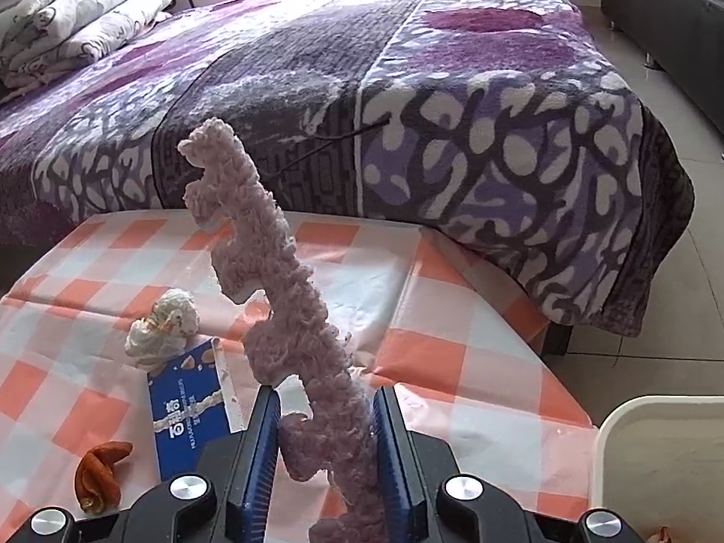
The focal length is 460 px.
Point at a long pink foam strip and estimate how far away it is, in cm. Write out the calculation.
Pixel: (277, 309)
Edge pixels: (249, 364), (338, 331)
Size in pixels = sqrt((338 - 249)^2 + (364 - 331)^2) = 95 px
True size: about 2.7 cm
Depth = focal length * true size / size in pixels = 460 * 2.7 / 95 = 13.1 cm
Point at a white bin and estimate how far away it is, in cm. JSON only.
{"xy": [705, 402], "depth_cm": 20.9}
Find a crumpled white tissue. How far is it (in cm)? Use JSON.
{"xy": [164, 324], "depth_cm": 30.8}
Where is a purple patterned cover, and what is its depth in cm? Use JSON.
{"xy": [367, 83], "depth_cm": 43.5}
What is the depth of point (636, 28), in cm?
123.4
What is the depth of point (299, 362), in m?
0.12
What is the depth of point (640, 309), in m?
0.40
